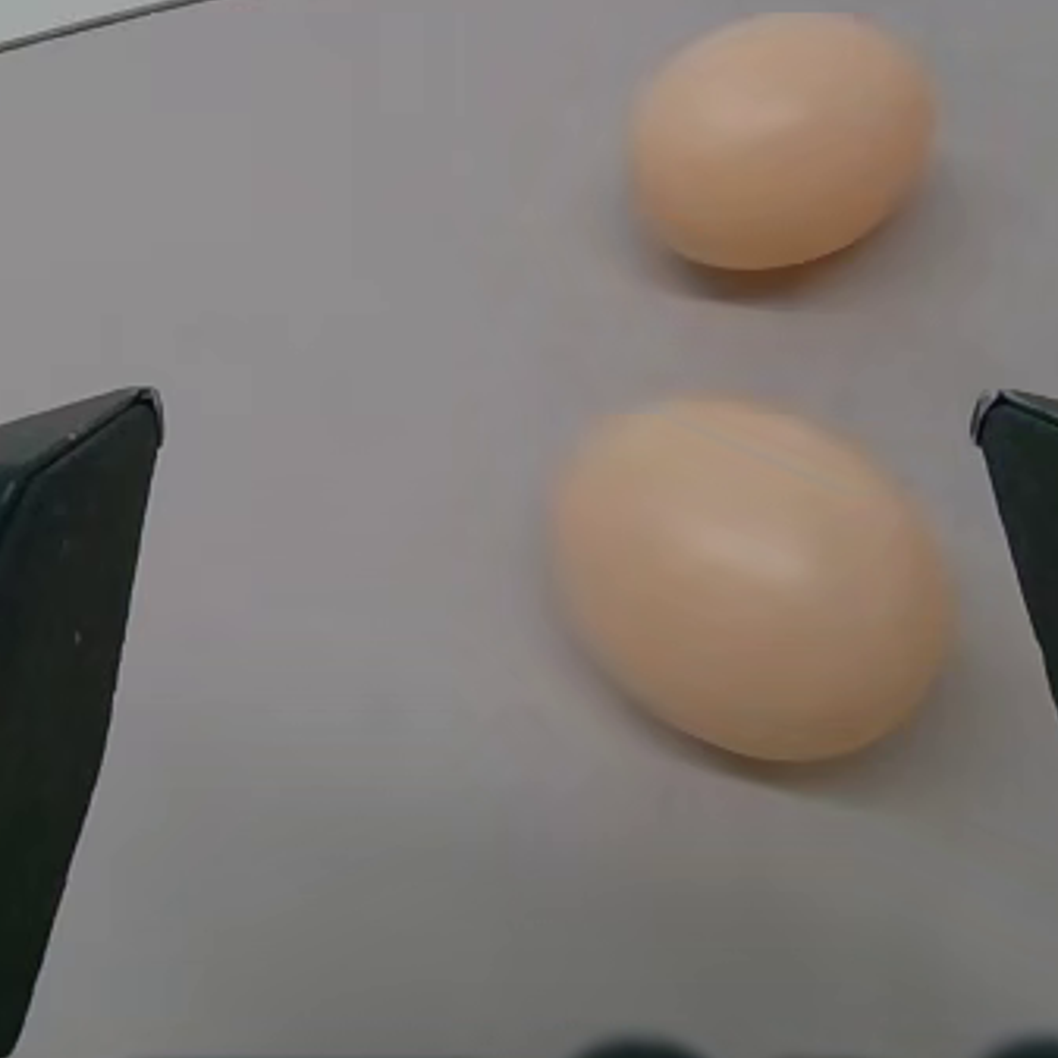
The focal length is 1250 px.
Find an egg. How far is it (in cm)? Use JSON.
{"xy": [748, 569], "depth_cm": 13.4}
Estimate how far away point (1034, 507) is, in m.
0.10
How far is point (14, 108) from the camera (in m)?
0.25
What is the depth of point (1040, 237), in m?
0.20
